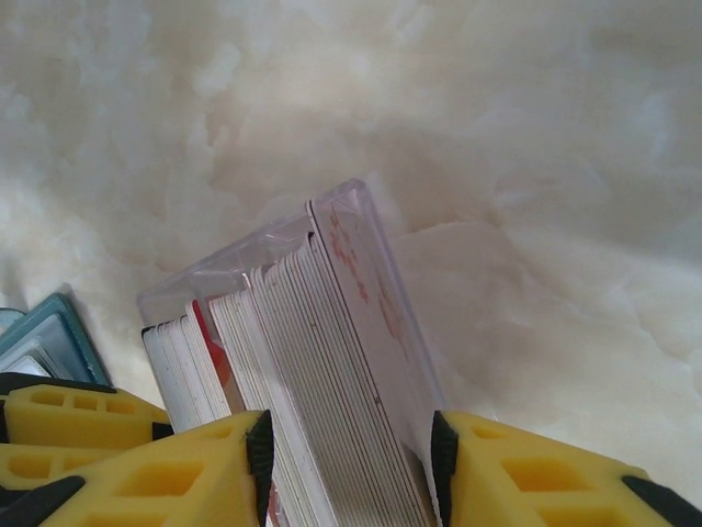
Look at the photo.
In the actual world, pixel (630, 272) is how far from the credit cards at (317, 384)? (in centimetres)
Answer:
10.2
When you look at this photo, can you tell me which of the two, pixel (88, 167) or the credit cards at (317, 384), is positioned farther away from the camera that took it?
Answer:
pixel (88, 167)
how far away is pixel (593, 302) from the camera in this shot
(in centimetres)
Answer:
13.6
